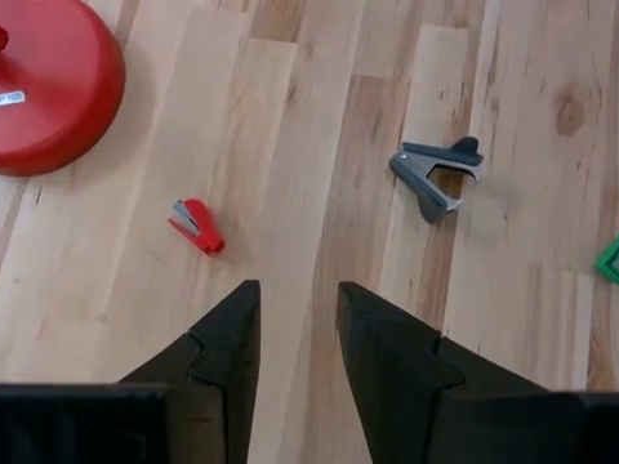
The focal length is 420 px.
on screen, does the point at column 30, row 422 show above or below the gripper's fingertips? Below.
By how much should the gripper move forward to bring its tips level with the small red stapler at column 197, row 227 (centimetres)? 17.0 centimetres.
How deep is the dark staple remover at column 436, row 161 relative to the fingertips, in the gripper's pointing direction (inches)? 7.0 inches.
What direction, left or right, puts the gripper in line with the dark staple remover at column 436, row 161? Right.
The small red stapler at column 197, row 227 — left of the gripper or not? Yes.
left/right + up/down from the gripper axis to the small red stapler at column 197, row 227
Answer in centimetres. 5.4 centimetres left, 3.5 centimetres down.
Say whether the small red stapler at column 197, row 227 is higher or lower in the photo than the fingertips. Higher.
